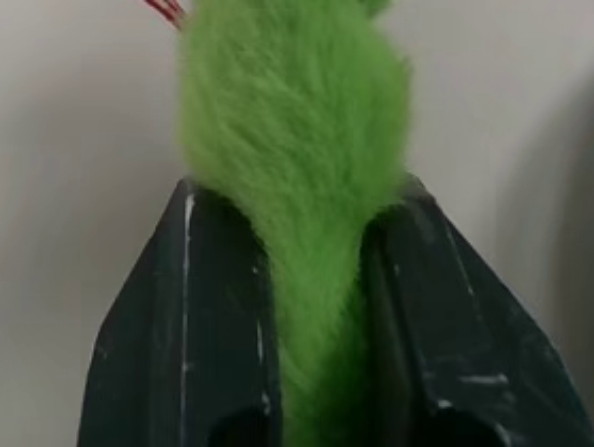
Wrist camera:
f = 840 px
1. Camera-to-surface at x=294, y=11 range, in mm? Format: JSON
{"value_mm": 80}
2. Find the distance between the surface at x=401, y=354 and the camera. Answer in mm. Format: JSON
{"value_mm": 68}
3. Give me the depth of the surface at x=337, y=318. Answer in mm. Format: JSON
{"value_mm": 73}
4. Depth to the surface at x=424, y=307, please. Answer in mm. Format: JSON
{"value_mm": 71}
5. how far away is the surface at x=441, y=396 from the camera in this shot
Answer in mm. Format: JSON
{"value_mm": 65}
6. what depth is the surface at x=486, y=365 at
Answer in mm. Format: JSON
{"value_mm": 68}
7. How far from the camera would you say the surface at x=350, y=356 is, in mm? Format: JSON
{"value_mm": 74}
